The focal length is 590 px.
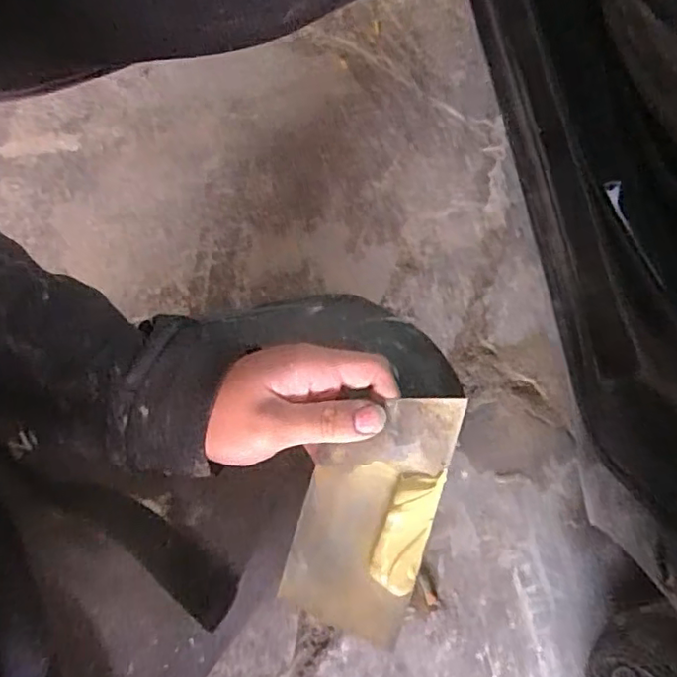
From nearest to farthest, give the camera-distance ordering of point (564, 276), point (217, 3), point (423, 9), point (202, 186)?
point (217, 3), point (564, 276), point (202, 186), point (423, 9)

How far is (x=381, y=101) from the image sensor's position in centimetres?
99.8

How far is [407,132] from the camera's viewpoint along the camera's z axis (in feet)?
3.17

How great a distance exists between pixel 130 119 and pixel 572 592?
94.8 cm

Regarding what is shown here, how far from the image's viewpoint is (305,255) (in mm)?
897

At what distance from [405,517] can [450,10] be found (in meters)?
1.02

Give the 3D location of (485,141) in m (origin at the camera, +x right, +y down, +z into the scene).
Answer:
(0.242, -0.324, 0.959)

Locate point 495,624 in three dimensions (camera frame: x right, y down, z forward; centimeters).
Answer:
(18.5, 33.5, 71.6)

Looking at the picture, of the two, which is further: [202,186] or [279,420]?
[202,186]

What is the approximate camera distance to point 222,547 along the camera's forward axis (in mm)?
404

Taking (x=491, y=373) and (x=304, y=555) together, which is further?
(x=491, y=373)

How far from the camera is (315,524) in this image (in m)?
0.36

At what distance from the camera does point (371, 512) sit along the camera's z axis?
1.151ft

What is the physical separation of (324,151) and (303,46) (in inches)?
8.95

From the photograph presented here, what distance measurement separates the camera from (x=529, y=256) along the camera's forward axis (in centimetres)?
89.9

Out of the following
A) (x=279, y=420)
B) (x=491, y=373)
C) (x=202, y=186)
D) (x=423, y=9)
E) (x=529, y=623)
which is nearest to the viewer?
(x=279, y=420)

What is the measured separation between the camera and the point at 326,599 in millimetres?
354

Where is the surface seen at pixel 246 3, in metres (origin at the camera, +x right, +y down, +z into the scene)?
(-0.070, -0.257, 0.442)

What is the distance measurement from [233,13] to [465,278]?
52.7 centimetres

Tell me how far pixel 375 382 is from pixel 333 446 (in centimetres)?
4.6

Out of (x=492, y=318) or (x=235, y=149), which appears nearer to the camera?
(x=492, y=318)

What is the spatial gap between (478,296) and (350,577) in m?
0.58

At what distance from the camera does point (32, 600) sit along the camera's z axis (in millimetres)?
379
